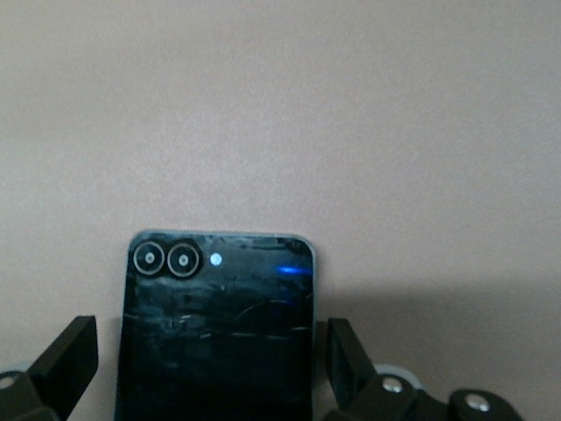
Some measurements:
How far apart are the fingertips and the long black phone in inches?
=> The long black phone is located 0.7 inches from the end effector's fingertips.
